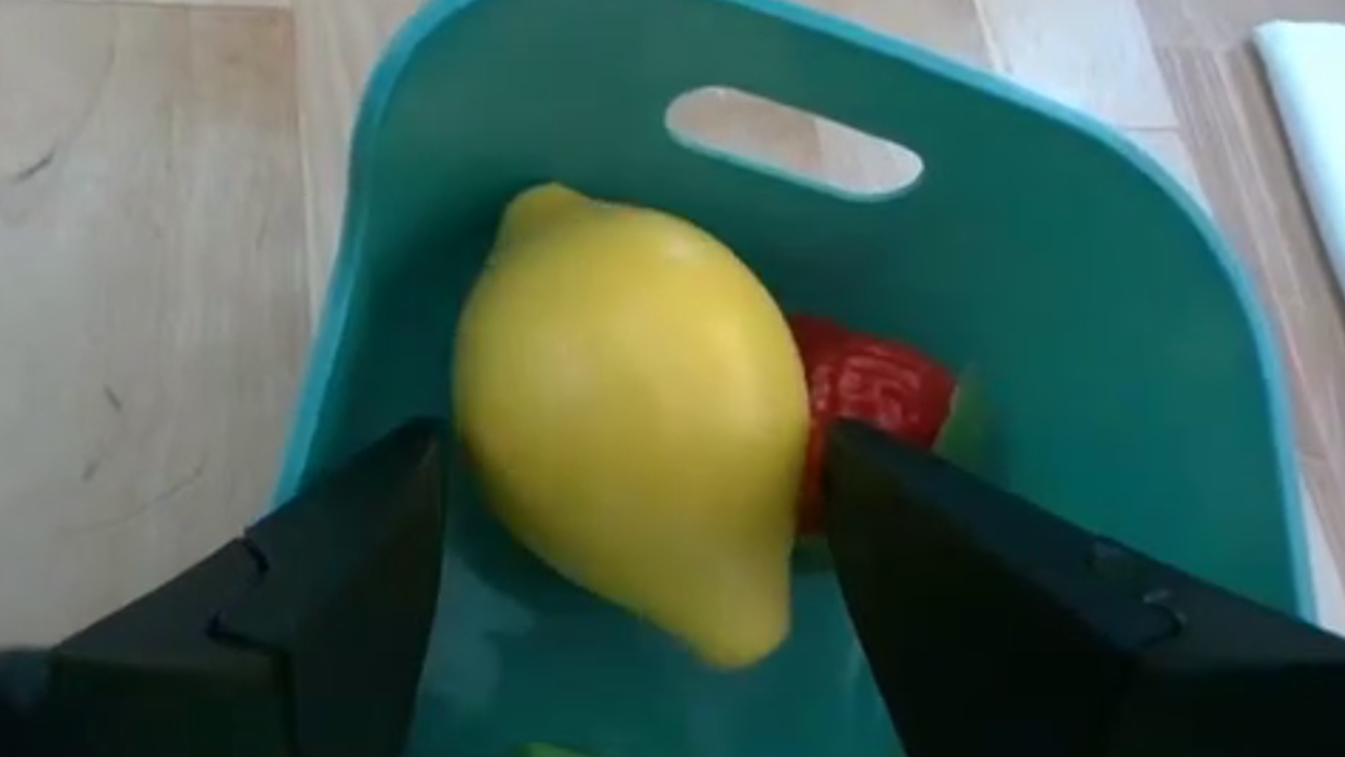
Q1. Seen from the wrist camera, is moving the teal tupperware toward the lemon a move to the right or to the left?
A1. left

Q2. Is the lemon located up or down from the teal tupperware, as seen in the picture?
A2. down

Q3. In terms of width, is the lemon smaller than 8.5 cm?
A3. yes

